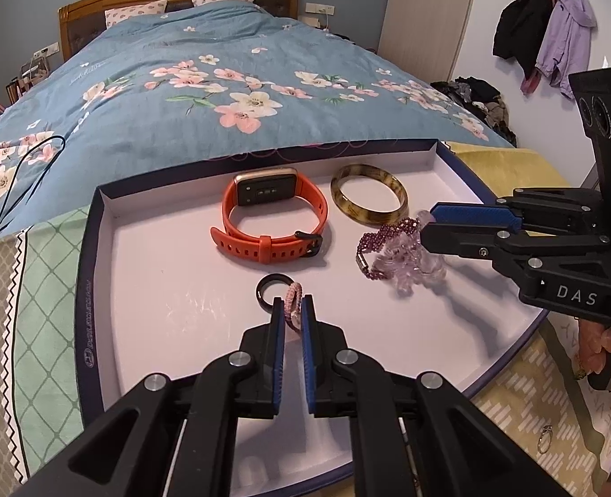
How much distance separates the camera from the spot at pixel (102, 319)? The camera is 114 millimetres from the spot at pixel (102, 319).
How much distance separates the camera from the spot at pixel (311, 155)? The camera is 198 millimetres from the spot at pixel (311, 155).
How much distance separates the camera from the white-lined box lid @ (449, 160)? The camera is 233 millimetres from the white-lined box lid @ (449, 160).
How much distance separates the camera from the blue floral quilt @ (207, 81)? The camera is 450 millimetres from the blue floral quilt @ (207, 81).
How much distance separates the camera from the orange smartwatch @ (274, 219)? The camera is 182 millimetres from the orange smartwatch @ (274, 219).
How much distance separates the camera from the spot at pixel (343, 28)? The camera is 1807 millimetres from the spot at pixel (343, 28).
